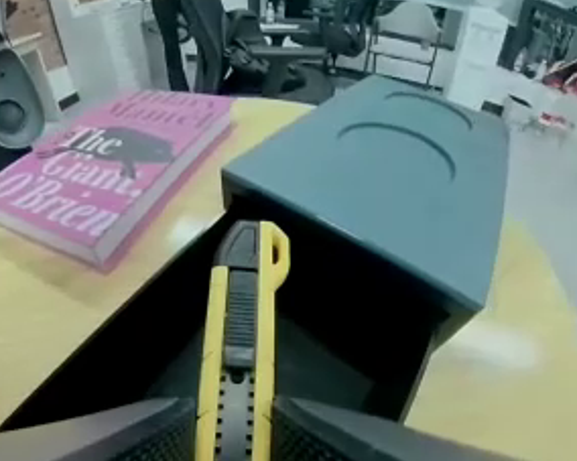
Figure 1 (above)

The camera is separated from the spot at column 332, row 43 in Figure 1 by 2.16 meters.
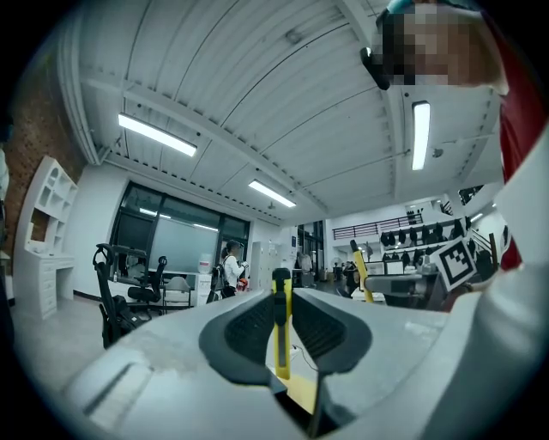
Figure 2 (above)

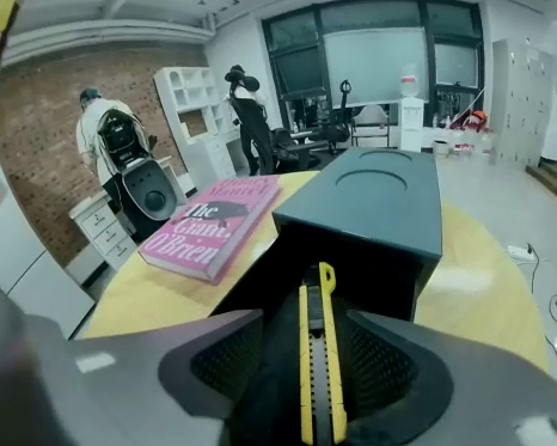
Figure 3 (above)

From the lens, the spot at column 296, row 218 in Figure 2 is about 4.41 meters away.
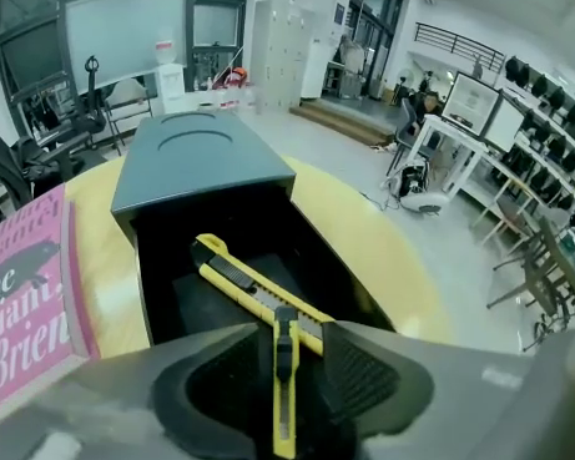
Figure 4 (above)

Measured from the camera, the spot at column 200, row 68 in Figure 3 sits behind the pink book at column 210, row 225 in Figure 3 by 2.04 meters.
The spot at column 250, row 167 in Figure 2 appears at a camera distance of 2.24 meters.
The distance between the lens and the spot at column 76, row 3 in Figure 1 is 1.75 meters.
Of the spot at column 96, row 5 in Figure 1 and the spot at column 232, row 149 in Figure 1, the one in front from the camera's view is the spot at column 232, row 149 in Figure 1.
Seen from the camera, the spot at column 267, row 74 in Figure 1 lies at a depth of 0.95 meters.
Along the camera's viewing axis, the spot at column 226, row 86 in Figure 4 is 2.44 meters out.
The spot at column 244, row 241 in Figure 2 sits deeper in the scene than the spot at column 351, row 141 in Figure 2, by 2.45 meters.
